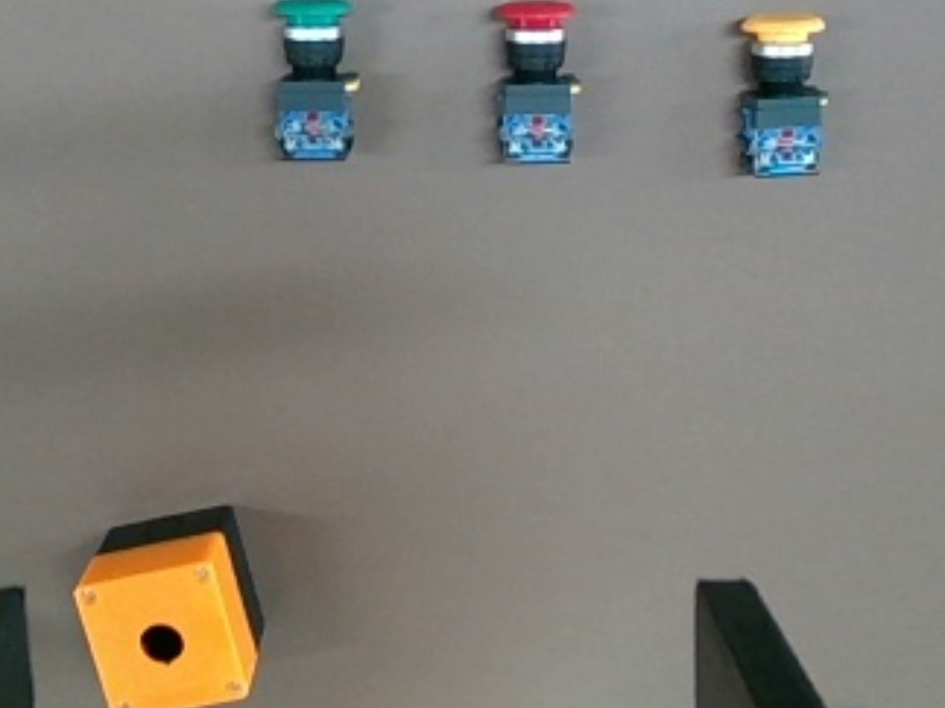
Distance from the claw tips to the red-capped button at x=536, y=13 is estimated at 41.2 cm.
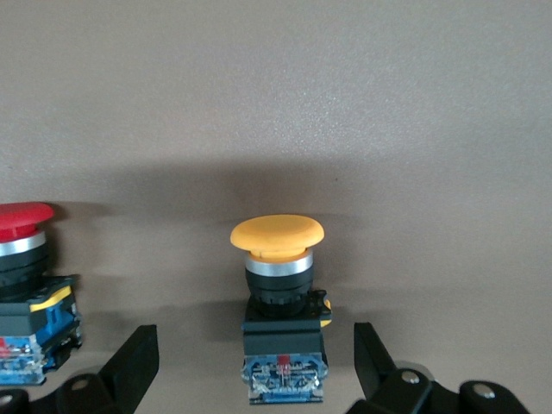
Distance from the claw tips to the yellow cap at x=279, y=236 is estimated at 5.7 cm.
